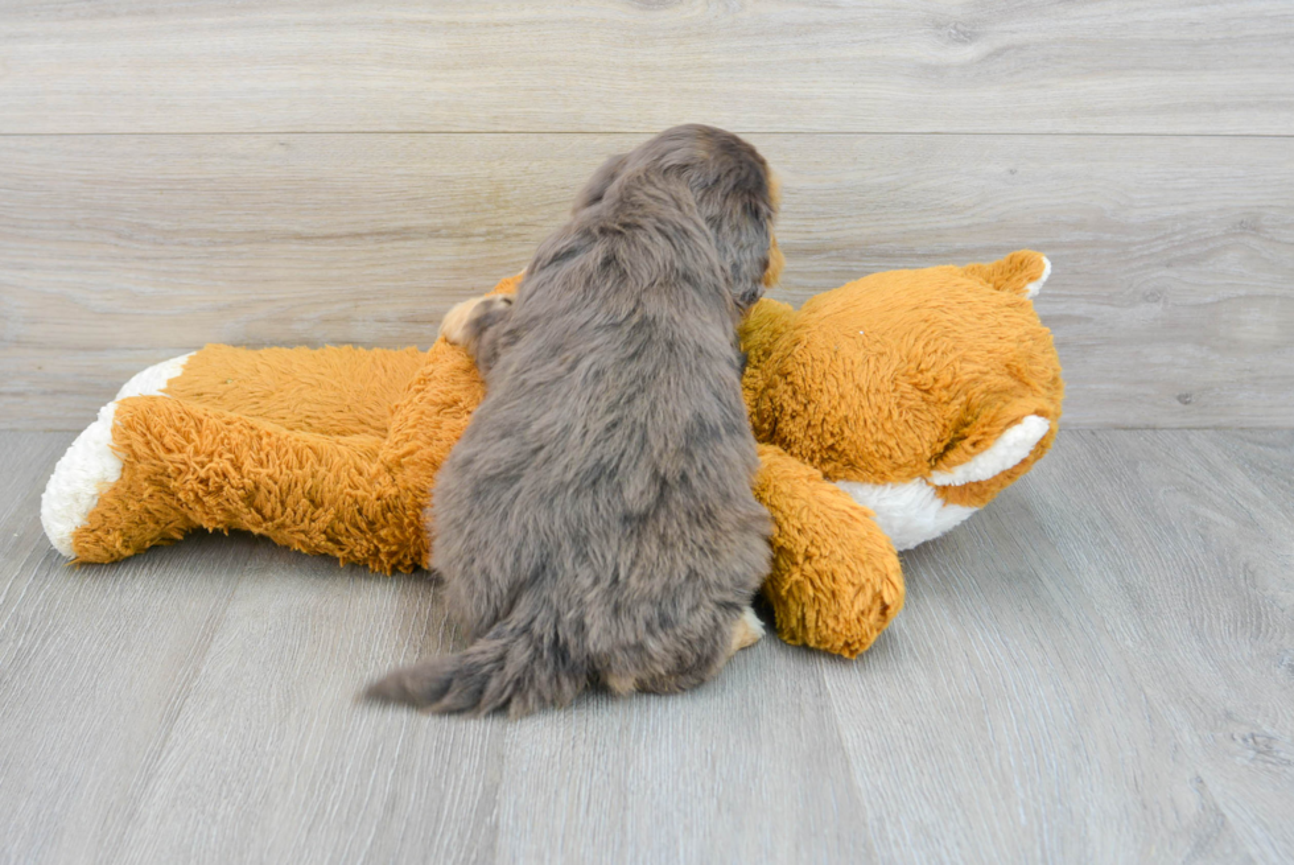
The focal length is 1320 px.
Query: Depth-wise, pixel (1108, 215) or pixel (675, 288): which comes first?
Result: pixel (675, 288)
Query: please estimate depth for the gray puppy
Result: 670 mm
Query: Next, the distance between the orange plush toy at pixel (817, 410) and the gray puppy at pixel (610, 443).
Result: 147 mm
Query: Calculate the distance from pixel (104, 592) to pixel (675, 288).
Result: 386 mm
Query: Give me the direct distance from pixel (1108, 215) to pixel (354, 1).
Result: 527 mm
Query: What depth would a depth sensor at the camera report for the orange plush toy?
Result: 757 mm
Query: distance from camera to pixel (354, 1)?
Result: 851 mm
